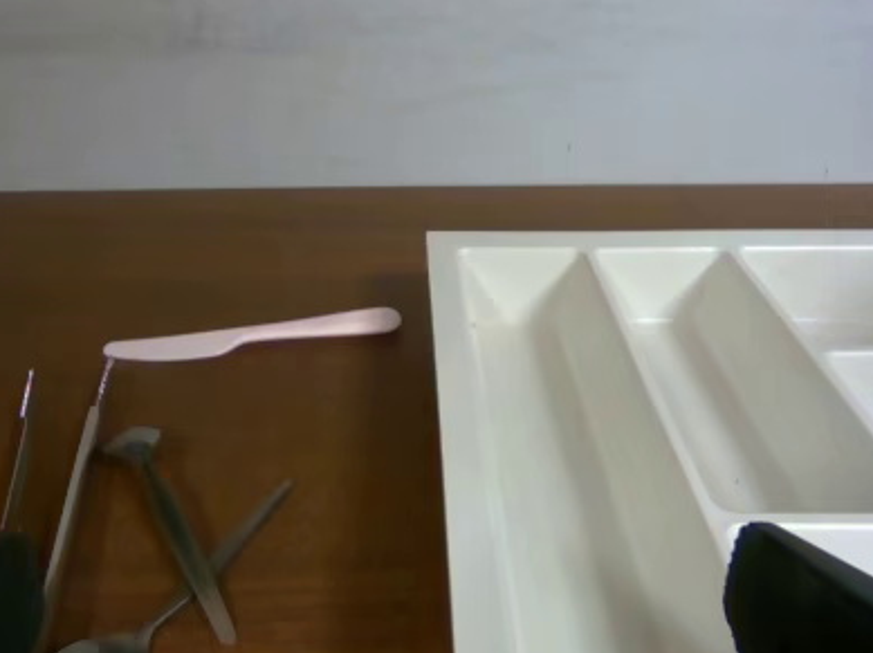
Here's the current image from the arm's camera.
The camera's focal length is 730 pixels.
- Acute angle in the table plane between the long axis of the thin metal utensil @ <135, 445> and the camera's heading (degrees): 41 degrees
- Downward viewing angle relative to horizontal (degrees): 34 degrees
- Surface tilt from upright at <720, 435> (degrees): 88 degrees
